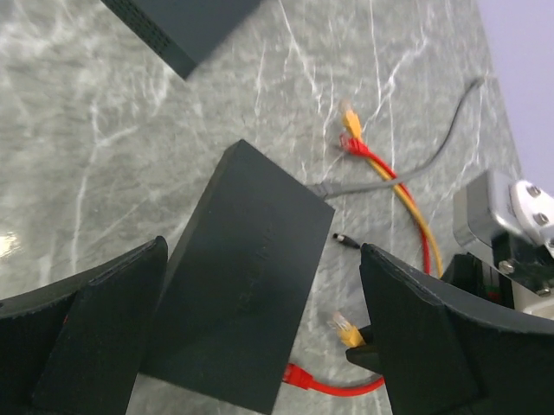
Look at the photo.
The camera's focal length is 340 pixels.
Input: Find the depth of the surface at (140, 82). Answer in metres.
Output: About 0.229 metres.
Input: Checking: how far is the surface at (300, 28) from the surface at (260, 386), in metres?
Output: Roughly 0.318 metres.
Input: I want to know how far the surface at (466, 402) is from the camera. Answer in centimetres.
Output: Estimated at 7.0 centimetres.
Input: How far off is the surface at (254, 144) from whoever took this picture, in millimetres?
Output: It's 276 millimetres away.
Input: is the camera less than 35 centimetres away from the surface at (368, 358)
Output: Yep.
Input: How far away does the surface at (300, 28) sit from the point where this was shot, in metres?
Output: The camera is 0.335 metres from the surface at (300, 28).
